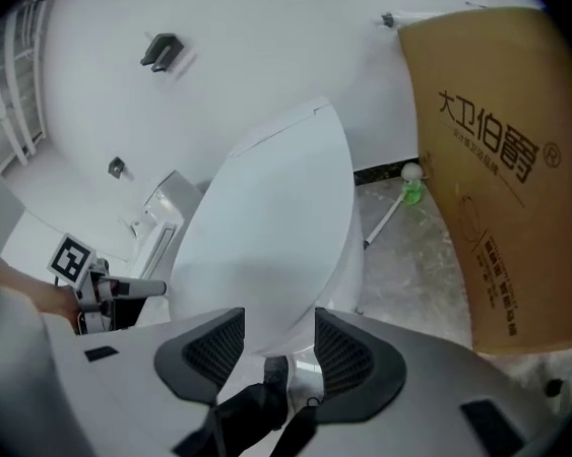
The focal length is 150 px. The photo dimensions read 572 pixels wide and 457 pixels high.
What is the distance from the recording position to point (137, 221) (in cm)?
119.7

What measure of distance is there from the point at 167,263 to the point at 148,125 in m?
0.87

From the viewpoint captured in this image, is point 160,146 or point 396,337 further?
point 160,146

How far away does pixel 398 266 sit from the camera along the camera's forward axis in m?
0.49

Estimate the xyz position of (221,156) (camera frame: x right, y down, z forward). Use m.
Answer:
(-0.375, -0.430, 0.823)

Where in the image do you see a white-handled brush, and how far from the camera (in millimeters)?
[382,223], 608 millimeters

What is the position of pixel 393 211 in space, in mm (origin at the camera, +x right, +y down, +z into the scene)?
(484, -78, 617)

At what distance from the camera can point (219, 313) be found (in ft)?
0.30

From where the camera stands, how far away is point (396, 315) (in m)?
0.40

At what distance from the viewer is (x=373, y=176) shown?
0.75 meters

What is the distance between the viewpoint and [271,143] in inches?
14.67

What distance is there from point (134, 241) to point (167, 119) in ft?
4.32

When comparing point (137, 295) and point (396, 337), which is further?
point (137, 295)

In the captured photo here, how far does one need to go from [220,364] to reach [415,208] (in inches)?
31.68

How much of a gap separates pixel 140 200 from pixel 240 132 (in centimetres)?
155.2

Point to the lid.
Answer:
(270,237)

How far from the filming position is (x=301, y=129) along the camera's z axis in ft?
1.10

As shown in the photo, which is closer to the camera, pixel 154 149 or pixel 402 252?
pixel 402 252

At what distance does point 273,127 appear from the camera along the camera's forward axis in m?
0.45
